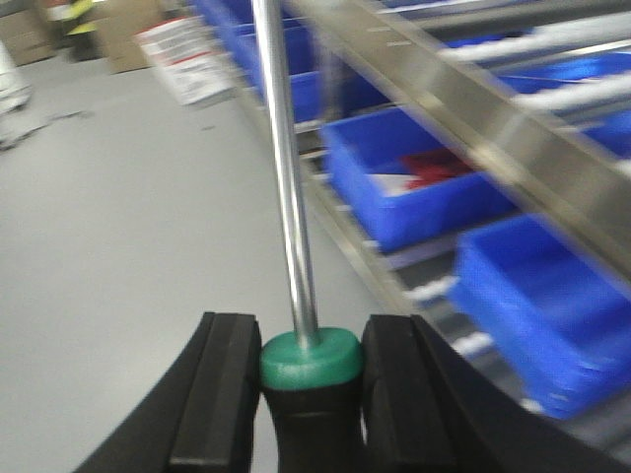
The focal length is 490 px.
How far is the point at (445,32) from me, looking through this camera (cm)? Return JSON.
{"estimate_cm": 75.4}

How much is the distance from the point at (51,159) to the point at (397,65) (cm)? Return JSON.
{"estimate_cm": 192.4}

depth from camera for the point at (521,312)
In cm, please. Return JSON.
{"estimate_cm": 80.5}

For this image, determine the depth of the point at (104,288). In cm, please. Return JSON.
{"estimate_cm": 156.7}

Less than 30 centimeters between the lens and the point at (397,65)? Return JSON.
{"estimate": false}

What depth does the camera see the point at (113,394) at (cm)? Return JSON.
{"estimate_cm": 129.9}

